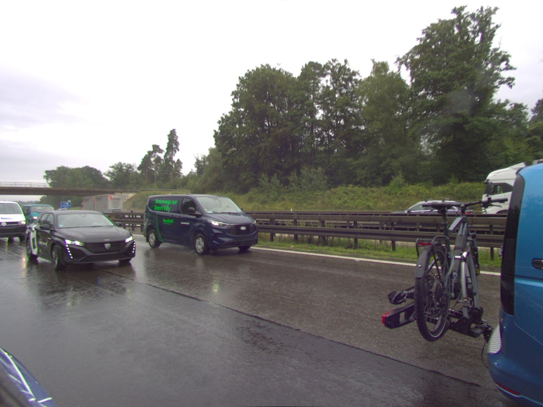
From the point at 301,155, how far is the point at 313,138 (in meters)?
3.76

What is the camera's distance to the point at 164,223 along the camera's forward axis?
12.1 m

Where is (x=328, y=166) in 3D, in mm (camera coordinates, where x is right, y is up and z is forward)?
(9721, 6136, 57037)

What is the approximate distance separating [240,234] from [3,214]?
13900 millimetres

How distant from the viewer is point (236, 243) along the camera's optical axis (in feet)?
37.7

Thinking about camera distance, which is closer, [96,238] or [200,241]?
[96,238]

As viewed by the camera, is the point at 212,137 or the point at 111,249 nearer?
the point at 111,249

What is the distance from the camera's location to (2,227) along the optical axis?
16106mm

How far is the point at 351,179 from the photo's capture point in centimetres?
5308

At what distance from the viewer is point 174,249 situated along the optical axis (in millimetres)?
11976

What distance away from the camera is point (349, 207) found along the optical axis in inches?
1610

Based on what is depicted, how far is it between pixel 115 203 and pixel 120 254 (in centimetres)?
5818

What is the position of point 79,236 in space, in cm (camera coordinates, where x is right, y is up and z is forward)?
(-464, -78, 844)

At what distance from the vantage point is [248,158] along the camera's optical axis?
63583 mm

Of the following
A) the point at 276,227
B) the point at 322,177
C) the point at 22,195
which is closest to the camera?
the point at 276,227

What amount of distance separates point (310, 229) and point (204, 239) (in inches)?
148

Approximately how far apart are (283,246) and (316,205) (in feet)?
106

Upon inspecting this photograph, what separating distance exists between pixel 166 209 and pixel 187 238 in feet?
6.07

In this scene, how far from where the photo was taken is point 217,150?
229 ft

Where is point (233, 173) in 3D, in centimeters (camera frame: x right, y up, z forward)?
(-789, 626, 7251)

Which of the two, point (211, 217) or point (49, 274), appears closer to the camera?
point (49, 274)

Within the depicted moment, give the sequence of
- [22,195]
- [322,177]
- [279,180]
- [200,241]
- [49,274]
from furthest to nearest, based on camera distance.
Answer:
1. [22,195]
2. [279,180]
3. [322,177]
4. [200,241]
5. [49,274]

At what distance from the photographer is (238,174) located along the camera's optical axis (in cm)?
6836
